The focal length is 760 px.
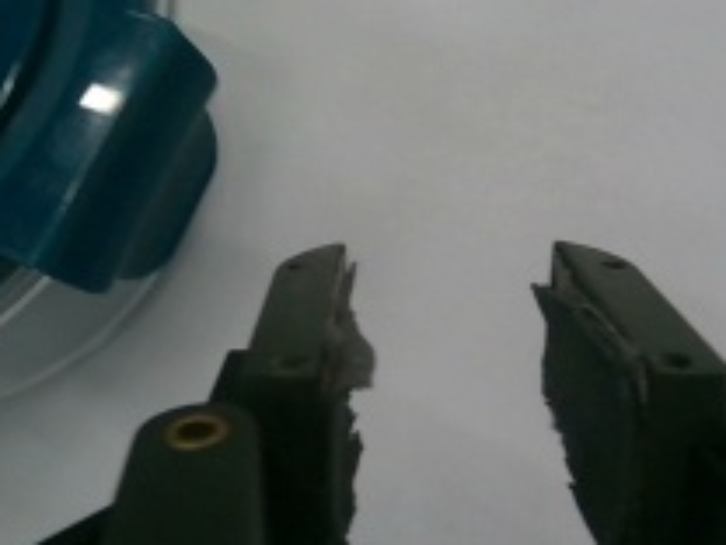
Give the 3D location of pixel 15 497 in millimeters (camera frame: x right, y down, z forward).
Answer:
(-82, 53, 182)

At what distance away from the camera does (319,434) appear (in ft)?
0.253

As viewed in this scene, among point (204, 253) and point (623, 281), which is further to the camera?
point (204, 253)

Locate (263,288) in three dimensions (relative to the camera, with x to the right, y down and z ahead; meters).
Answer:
(-0.024, 0.004, 0.187)

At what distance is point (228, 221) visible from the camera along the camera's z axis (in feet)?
0.645

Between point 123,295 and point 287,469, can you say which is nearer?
point 287,469

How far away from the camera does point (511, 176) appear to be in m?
0.184

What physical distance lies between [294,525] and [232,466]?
0.63 inches

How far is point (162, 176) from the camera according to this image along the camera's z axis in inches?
5.61

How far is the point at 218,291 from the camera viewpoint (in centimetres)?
19.0

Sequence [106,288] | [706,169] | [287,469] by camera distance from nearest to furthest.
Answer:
[287,469] → [106,288] → [706,169]

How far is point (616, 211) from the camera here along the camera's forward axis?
6.89 inches

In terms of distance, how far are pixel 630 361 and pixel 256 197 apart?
0.446ft

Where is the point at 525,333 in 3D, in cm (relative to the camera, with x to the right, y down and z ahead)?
(3.7, 1.4, 16.9)

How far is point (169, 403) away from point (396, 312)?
0.058 m

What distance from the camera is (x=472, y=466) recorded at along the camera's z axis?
162 millimetres

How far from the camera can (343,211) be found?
0.190 m

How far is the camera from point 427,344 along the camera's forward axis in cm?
17.3

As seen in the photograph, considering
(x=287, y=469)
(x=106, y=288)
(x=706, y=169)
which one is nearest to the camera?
(x=287, y=469)

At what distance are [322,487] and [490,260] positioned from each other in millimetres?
108

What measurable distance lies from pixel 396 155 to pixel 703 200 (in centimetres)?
7.4

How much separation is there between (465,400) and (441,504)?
0.075 feet

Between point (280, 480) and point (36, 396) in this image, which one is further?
point (36, 396)
